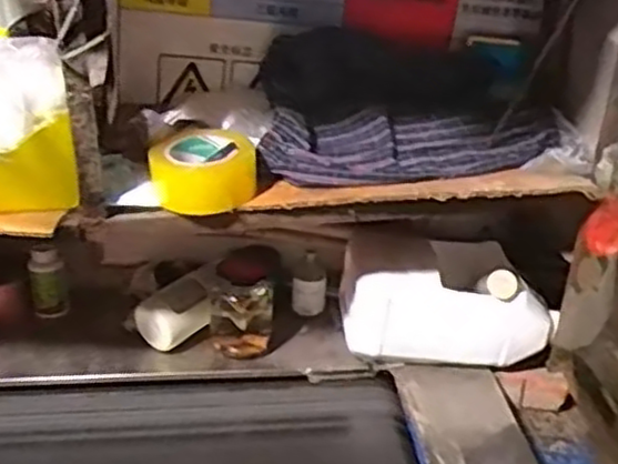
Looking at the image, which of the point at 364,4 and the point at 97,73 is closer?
the point at 97,73

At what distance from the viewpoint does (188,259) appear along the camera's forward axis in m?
1.17

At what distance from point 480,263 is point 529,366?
0.605 ft

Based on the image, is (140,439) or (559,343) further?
(559,343)

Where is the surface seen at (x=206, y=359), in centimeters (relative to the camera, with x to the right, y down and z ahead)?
(-13.7, 17.0, 107.0)

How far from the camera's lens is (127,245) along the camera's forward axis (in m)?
1.12

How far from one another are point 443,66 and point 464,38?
0.151 ft

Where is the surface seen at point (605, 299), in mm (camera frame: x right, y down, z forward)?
(370, 84, 1010)

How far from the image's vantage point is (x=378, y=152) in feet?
3.24

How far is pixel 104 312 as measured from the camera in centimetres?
111.4

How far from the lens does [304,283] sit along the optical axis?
1176 mm

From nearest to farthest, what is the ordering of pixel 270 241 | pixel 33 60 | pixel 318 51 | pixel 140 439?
pixel 33 60
pixel 140 439
pixel 318 51
pixel 270 241

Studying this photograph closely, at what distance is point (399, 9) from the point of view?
111.6 cm

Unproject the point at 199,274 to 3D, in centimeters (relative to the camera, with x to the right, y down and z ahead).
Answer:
(-15.5, 6.0, 113.0)

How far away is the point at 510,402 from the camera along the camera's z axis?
108.1 cm

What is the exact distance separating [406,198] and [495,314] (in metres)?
0.24

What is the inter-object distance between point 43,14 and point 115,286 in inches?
16.25

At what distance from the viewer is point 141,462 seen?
0.92 meters

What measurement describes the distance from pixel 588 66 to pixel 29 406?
821mm

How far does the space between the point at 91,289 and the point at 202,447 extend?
32.6 centimetres

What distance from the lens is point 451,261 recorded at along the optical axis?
1.19 m

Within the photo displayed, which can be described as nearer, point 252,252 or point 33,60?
point 33,60

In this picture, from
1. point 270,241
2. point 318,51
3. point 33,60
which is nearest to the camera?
point 33,60
